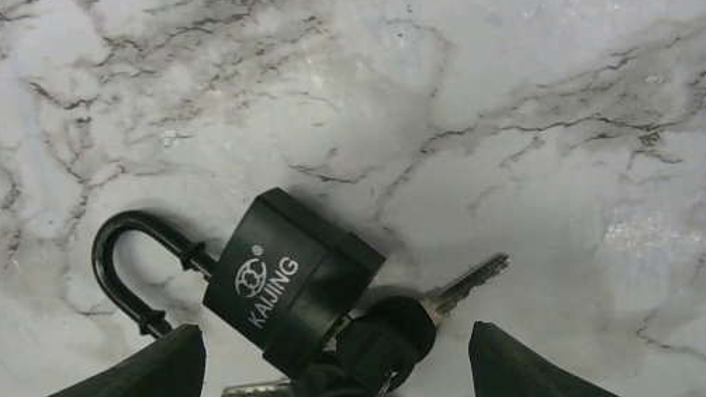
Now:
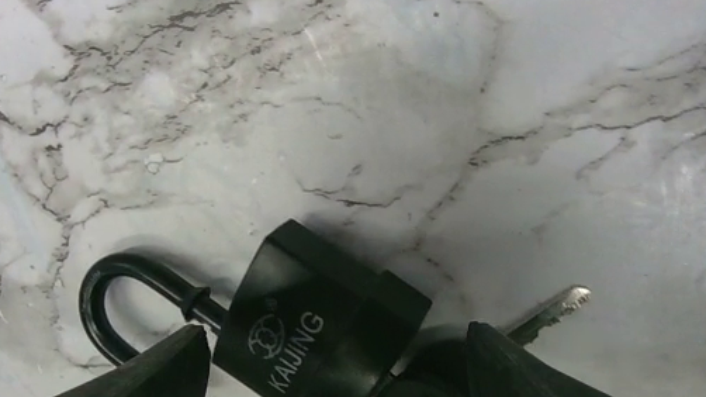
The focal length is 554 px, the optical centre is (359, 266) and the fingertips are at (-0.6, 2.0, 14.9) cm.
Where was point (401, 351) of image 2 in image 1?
[358, 295]
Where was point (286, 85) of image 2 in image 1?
[281, 81]
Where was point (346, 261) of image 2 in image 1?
[320, 220]
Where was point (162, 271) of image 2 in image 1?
[166, 227]
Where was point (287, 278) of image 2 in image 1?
[271, 229]
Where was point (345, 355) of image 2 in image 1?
[312, 295]
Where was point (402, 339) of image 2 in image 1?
[360, 284]
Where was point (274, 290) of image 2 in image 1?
[260, 239]
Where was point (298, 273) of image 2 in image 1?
[281, 226]
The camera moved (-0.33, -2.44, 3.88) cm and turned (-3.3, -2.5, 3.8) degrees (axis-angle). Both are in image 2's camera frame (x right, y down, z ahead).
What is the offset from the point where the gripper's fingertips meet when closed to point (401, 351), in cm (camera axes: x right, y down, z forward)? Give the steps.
In image 1: (358, 295)
Lens distortion: small
Without the rotation = (358, 295) rotated by (3.3, 2.5, -3.8) degrees = (383, 262)
Parallax in y = 262 − 351 = -89 px
Pixels from centre = 262 − 266 = -4 px
Depth = (focal length × move down − pixels from centre × move ahead) ÷ parallax = (554 × (-2.44) − (-4) × 3.88) ÷ (-89) = (-1351.76 − (-15.52)) ÷ (-89) = -1336.24 ÷ (-89) = 15.0 cm
Right of the camera = (x − centre x) × depth ÷ focal length = (401 − 359) × 15.0 ÷ 554 = 1.1 cm
Down from the camera = (y − centre y) × depth ÷ focal length = (351 − 266) × 15.0 ÷ 554 = 2.3 cm
Offset = (right, down, depth) − fingertips = (1.1, 2.3, 15.0) − (-0.6, 2.0, 14.9) = (1.7, 0.3, 0.1) cm
Would the fingertips close on that exact spot? yes
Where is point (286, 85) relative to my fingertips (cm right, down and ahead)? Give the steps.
In image 1: (281, 81)
Lens distortion: small
Without the rotation = (281, 81) rotated by (3.3, 2.5, -3.8) degrees = (291, 51)
Parallax in y = 51 − 85 = -34 px
Pixels from centre = 51 − 266 = -215 px
Depth = (focal length × move down − pixels from centre × move ahead) ÷ parallax = (554 × (-2.44) − (-215) × 3.88) ÷ (-34) = (-1351.76 − (-834.2)) ÷ (-34) = -517.56 ÷ (-34) = 15.2 cm
Right of the camera = (x − centre x) × depth ÷ focal length = (286 − 359) × 15.2 ÷ 554 = -2.0 cm
Down from the camera = (y − centre y) × depth ÷ focal length = (85 − 266) × 15.2 ÷ 554 = -5.0 cm
Offset = (right, down, depth) − fingertips = (-2.0, -5.0, 15.2) − (-0.6, 2.0, 14.9) = (-1.4, -7.0, 0.3) cm
Would the fingertips close on that exact spot? no
